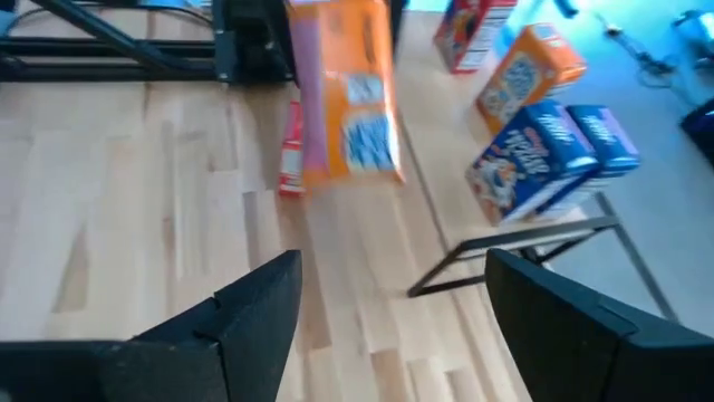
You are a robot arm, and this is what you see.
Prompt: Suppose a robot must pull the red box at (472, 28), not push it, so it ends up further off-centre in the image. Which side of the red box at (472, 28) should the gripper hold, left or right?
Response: Right

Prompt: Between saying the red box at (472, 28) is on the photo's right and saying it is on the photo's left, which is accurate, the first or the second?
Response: The first

